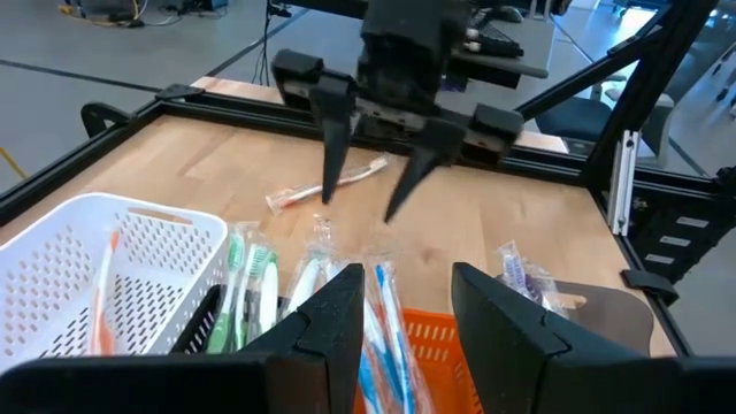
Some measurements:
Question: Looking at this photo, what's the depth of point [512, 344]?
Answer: around 6.9 centimeters

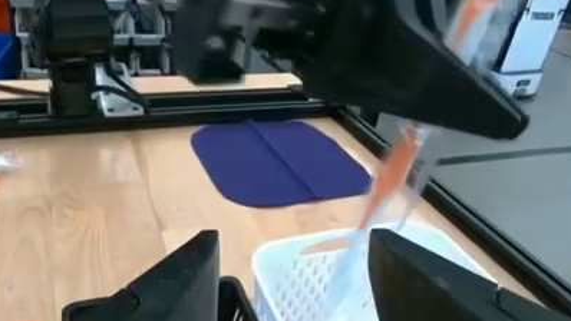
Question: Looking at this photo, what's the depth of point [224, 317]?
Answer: around 30.9 centimeters

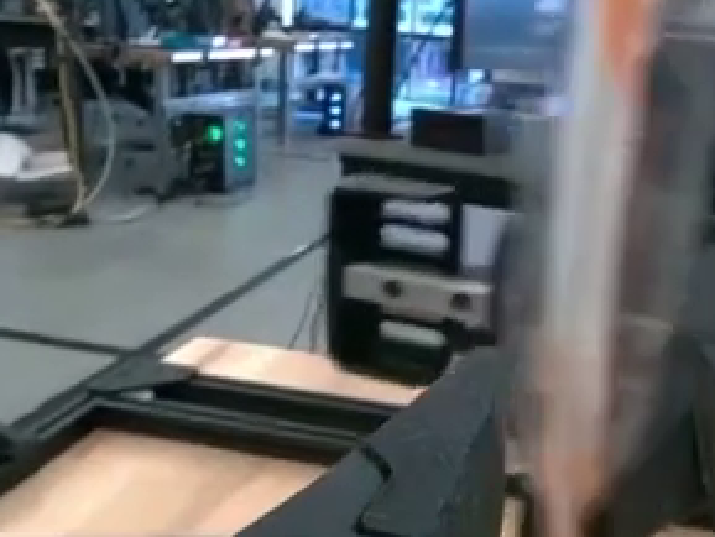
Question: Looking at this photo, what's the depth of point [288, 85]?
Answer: around 585.5 centimeters

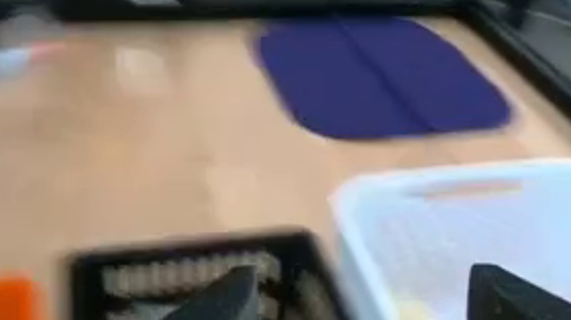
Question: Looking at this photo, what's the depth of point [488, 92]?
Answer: around 54.5 centimeters

